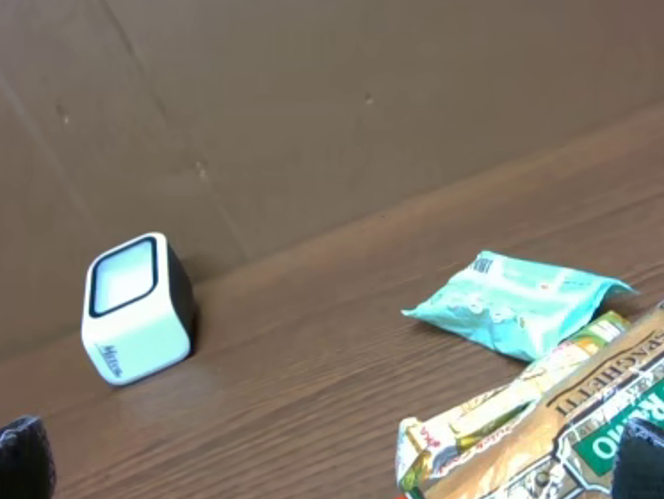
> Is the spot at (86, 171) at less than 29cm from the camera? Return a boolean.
False
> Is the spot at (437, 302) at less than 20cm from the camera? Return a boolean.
False
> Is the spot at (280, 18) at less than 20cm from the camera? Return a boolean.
False
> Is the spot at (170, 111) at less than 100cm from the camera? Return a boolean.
True
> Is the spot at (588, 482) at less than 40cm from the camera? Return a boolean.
True
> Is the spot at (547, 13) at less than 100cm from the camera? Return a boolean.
True
